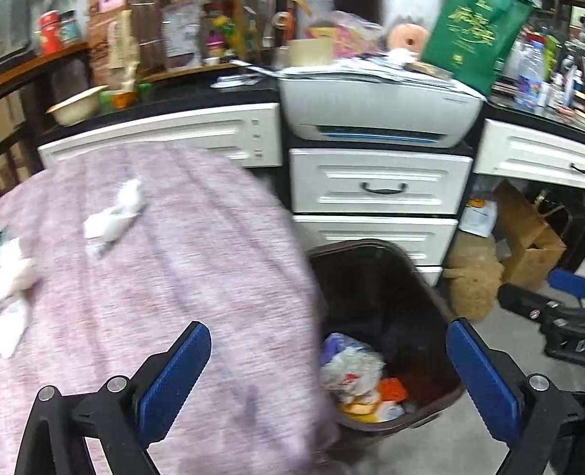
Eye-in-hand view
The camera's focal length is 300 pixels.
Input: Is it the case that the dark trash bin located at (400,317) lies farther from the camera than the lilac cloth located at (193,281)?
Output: yes
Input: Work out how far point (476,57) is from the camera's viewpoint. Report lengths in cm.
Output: 49.8
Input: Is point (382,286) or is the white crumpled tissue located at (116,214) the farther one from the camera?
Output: point (382,286)
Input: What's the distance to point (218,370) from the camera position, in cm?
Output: 16.1
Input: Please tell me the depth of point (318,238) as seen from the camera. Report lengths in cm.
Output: 77.1
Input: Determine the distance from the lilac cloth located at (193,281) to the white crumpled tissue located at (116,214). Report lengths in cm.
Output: 12.7
